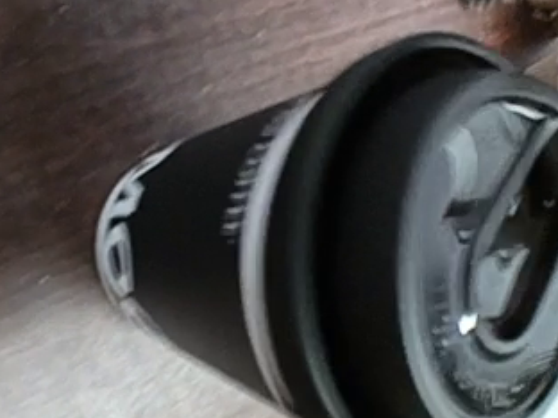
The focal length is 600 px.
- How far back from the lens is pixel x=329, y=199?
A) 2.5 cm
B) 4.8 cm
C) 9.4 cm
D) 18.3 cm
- C
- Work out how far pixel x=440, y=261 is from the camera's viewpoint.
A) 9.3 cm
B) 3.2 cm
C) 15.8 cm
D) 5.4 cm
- A
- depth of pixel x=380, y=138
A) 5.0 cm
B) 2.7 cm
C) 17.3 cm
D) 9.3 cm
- D
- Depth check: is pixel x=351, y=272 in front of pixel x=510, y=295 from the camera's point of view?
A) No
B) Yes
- B
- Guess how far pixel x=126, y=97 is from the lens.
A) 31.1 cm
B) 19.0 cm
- B
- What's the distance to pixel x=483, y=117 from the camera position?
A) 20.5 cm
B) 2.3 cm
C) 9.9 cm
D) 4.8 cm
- C
